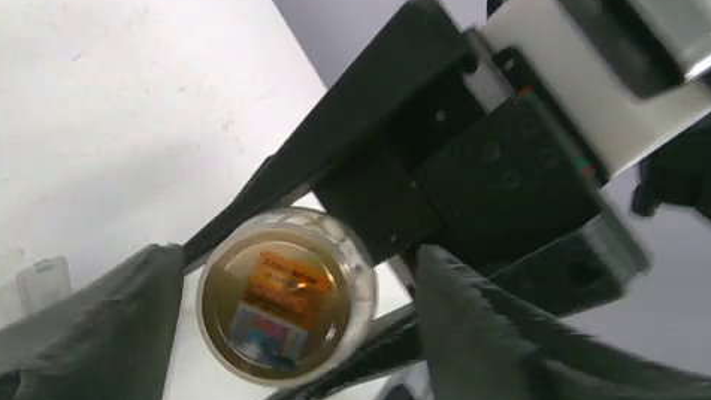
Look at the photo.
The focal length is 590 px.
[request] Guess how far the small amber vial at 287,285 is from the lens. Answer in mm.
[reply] 142 mm.
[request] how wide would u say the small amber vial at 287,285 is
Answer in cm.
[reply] I'd say 4.6 cm.
